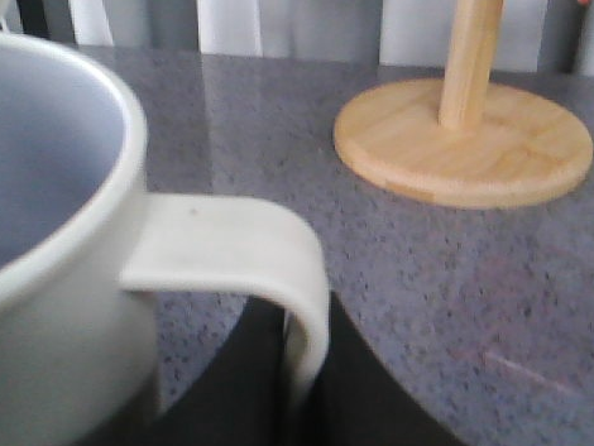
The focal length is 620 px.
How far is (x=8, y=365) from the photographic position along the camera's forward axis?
0.215 ft

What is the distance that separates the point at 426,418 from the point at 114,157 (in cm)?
5.9

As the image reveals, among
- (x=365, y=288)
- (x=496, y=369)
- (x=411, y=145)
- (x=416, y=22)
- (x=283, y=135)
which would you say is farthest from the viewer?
(x=416, y=22)

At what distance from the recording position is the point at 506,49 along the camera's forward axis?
0.423 meters

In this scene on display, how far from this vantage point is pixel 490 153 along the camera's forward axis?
12.02 inches

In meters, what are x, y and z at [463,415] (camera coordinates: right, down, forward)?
(0.050, 0.057, 0.192)

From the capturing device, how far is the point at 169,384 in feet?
0.657

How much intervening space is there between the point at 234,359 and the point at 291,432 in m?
0.017

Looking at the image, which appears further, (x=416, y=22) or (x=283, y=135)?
(x=416, y=22)

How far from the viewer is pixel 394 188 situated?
0.293 meters

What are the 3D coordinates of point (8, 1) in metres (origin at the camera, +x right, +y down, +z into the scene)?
(-0.142, -0.108, 0.300)

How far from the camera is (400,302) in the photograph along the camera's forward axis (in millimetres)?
232

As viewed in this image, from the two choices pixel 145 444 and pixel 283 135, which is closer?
pixel 145 444

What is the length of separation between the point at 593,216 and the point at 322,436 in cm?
23.8

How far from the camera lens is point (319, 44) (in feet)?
1.516

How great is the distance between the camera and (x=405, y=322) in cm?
22.4

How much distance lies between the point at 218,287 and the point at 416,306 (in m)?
0.160

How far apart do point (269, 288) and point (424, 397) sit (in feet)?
0.431

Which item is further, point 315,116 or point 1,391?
point 315,116

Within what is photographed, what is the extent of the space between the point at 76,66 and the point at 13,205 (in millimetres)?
41

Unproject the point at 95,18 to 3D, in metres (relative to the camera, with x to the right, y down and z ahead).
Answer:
(-0.154, -0.156, 0.467)

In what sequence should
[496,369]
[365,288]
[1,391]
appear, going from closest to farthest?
[1,391] → [496,369] → [365,288]

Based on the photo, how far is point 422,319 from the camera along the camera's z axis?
0.226 metres
